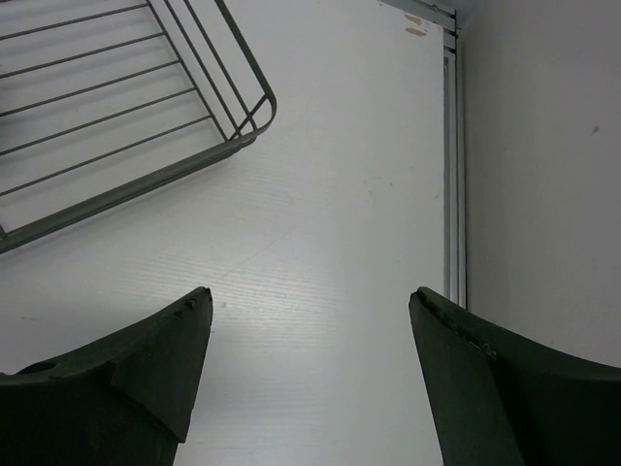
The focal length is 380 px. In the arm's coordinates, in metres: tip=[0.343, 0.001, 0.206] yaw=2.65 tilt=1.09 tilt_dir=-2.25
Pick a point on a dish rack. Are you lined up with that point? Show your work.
Dish rack: at (113, 83)
Spot straight below the gripper: (233, 310)
Error right in the picture ~ -0.117 m
Error up in the picture ~ 0.204 m
Picture right, in the arm's axes = (cos(yaw), sin(yaw)) = (cos(2.65), sin(2.65)) = (-0.882, 0.472)
Picture up, in the arm's axes = (-sin(yaw), cos(yaw)) = (-0.472, -0.882)
Move = error right * picture right + error up * picture up = -0.117 * (-0.882, 0.472) + 0.204 * (-0.472, -0.882) = (0.007, -0.235) m
New position = tip + move = (0.343, 0.001) + (0.007, -0.235) = (0.350, -0.234) m
Length of the move = sqrt(0.007**2 + (-0.235)**2) = 0.235 m
Lined up (within 0.02 m)? 0.235 >= 0.02, so no
